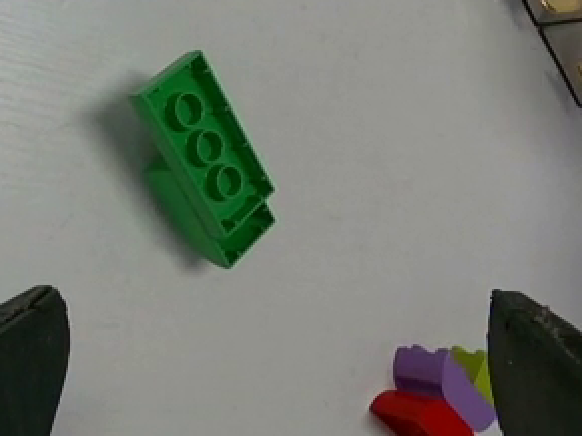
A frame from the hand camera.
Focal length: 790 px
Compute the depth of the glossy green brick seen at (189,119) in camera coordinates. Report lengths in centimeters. That's 29.2 centimeters.
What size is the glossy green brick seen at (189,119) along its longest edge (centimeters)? Approximately 6.6 centimeters.
